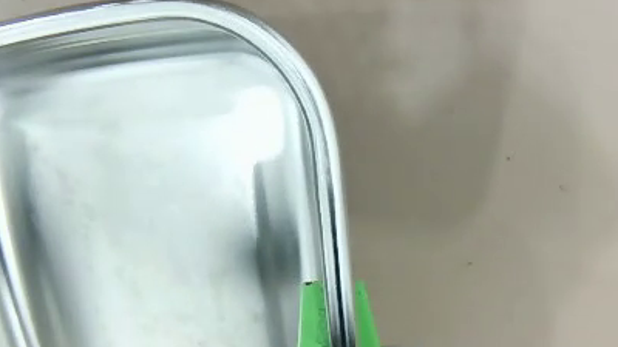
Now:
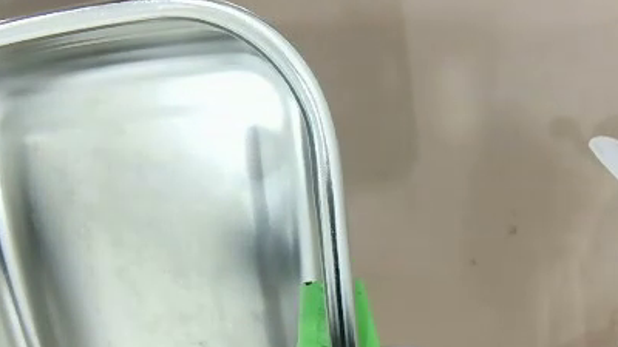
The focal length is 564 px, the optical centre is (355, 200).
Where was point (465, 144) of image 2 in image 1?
[617, 209]
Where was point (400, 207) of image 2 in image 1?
[496, 293]
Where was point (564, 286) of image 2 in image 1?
out of view
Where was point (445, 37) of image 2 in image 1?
out of view
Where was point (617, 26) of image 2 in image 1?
out of view
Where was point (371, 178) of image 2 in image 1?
[460, 242]
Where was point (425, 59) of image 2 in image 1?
[591, 59]
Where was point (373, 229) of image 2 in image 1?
[444, 321]
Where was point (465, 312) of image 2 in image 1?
out of view
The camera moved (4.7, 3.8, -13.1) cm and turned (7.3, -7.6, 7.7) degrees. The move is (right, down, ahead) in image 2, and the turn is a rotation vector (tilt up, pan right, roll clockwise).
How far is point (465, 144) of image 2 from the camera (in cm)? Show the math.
Match in image 1: (617, 209)
Lens distortion: too large to triangulate
Estimated depth ≈ 27.9 cm
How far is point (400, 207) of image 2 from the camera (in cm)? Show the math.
Match in image 1: (496, 293)
Lens distortion: small
Without the rotation = (496, 293) rotated by (-7.3, 7.6, -7.7) degrees = (601, 348)
Disparity in x = 601 − 400 = 201 px
Pixels from centre = 601 − 355 = 246 px
Depth = (focal length × move right − pixels from centre × move ahead) ÷ disparity = (564 × 4.7 − 246 × (-13.1)) ÷ 201 = (2650.8 − (-3222.6)) ÷ 201 = 5873.4 ÷ 201 = 29.2 cm
